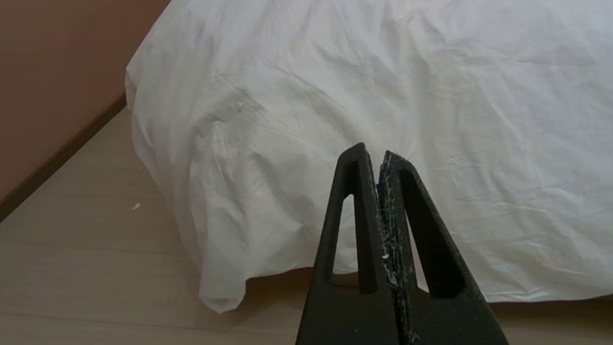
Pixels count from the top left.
Between the spot at (86, 342) and the spot at (26, 13), what's closest to the camera?
Options: the spot at (26, 13) | the spot at (86, 342)
the spot at (86, 342)
Could you estimate how far the spot at (207, 194) is from the camera?
Options: 0.625 meters | 0.326 meters
0.625 meters
Which is farther from the spot the photo was taken from, the spot at (134, 40) or the spot at (208, 246)?
Options: the spot at (208, 246) | the spot at (134, 40)
the spot at (134, 40)
the depth at the spot at (279, 29)?
Options: 0.276 meters | 0.578 meters | 0.132 meters
0.578 meters
What distance separates the spot at (540, 217) from the camera?
Options: 0.547 meters | 1.119 meters
0.547 meters
How far apart, point to point, are the spot at (207, 194) and the spot at (134, 40)?
Options: 0.756 meters | 1.377 meters | 0.415 meters
1.377 meters
